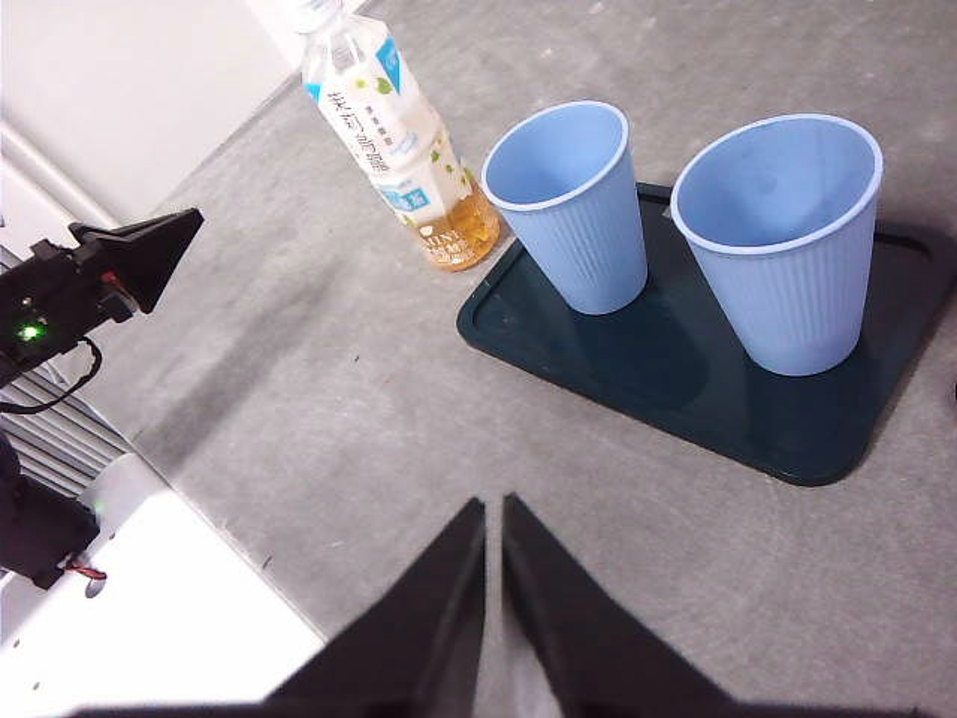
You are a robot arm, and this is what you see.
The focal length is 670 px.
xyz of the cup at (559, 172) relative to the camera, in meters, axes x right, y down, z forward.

0.042, -0.111, 0.407

